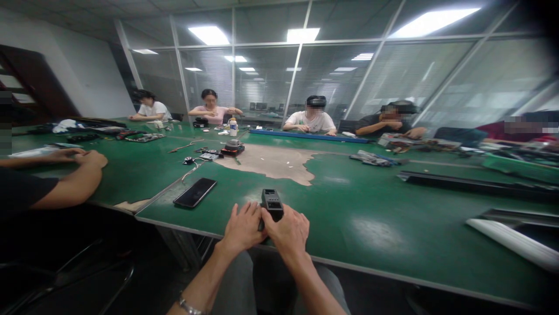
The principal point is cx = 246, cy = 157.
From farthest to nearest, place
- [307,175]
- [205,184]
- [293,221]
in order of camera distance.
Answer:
[307,175]
[205,184]
[293,221]

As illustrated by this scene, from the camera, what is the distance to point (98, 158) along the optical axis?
661mm

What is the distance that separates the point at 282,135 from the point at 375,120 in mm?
1359

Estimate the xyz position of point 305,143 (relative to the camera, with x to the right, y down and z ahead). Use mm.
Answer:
(706, -221, 1627)

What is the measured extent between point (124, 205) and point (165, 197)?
117 millimetres

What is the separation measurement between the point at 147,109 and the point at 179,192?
2980 millimetres

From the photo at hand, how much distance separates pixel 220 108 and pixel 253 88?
21.791ft

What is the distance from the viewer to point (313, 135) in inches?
56.14

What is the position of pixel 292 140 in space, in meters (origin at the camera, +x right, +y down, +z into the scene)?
(0.567, -0.267, 1.682)

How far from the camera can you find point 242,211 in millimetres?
395

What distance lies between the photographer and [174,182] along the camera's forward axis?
21.48 inches

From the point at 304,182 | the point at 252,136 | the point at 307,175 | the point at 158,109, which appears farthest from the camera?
the point at 158,109

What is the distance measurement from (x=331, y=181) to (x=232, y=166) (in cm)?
47.8

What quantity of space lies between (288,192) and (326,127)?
5.552 feet

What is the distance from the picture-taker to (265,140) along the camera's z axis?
4.885 ft

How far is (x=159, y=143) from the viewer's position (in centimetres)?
105.9

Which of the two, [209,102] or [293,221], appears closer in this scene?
[293,221]

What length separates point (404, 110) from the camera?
1.574 metres

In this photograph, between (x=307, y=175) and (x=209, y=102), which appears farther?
(x=209, y=102)

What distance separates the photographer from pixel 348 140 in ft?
4.583

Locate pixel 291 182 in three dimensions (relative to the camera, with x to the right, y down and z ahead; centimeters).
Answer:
(19.1, 14.7, 58.3)

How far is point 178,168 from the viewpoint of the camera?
662 mm

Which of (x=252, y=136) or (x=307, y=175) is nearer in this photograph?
(x=307, y=175)
